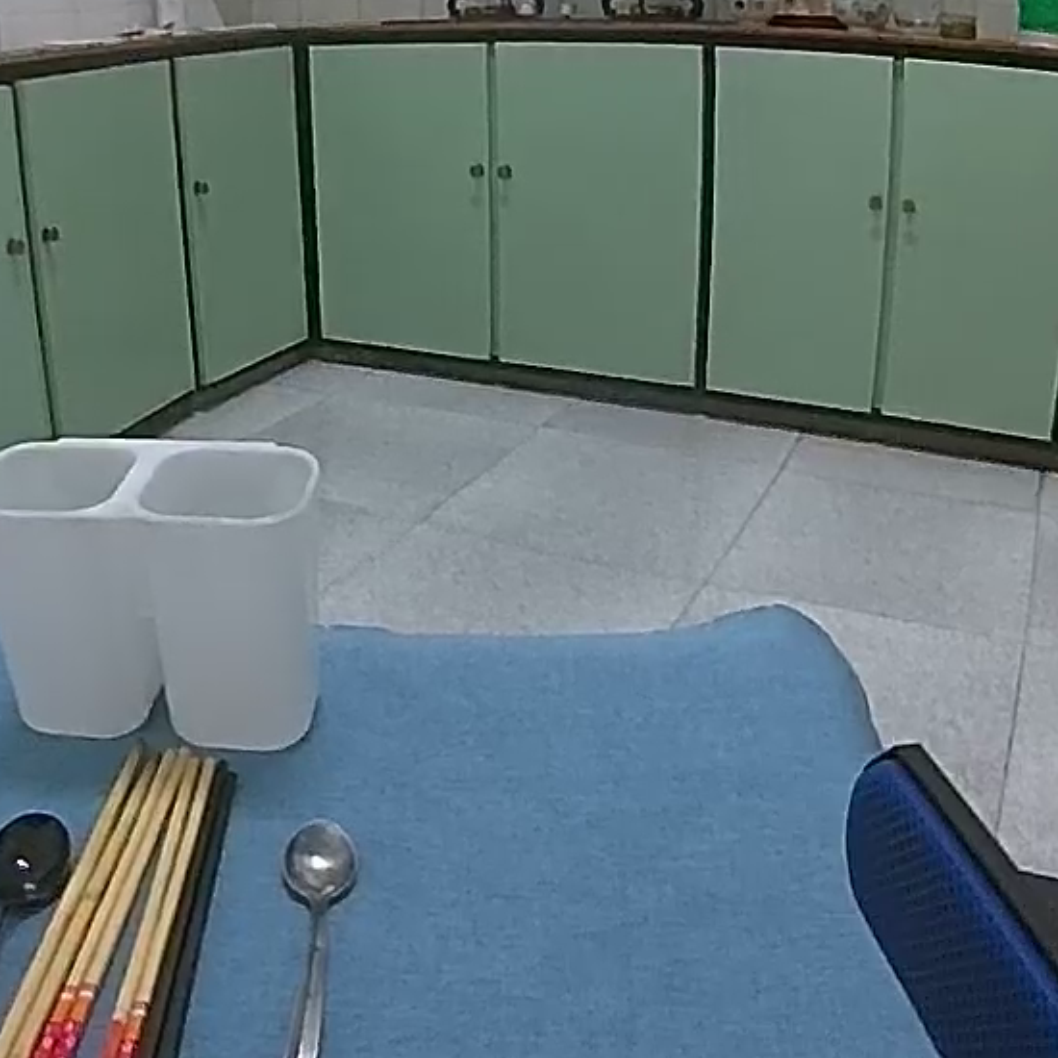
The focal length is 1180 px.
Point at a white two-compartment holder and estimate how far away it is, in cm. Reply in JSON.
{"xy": [141, 566], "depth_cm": 48.2}
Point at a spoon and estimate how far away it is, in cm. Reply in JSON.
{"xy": [35, 853], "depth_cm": 43.1}
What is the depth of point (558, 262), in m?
2.418
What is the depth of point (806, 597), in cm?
161.3
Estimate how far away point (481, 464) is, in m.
2.161
